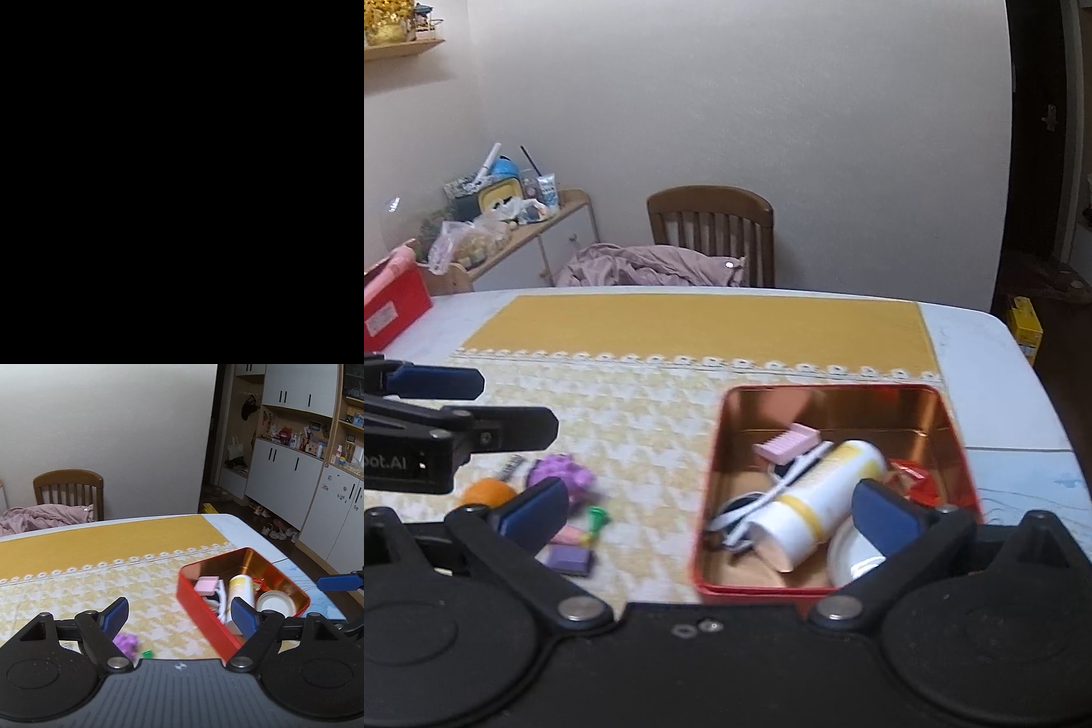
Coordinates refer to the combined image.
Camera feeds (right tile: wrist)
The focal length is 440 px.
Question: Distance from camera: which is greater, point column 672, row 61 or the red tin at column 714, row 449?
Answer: point column 672, row 61

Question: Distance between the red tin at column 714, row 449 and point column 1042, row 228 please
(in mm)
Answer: 3105

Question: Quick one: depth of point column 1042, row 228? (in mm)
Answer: 2312

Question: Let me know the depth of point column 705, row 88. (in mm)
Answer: 1050

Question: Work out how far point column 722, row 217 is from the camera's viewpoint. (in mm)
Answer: 1210

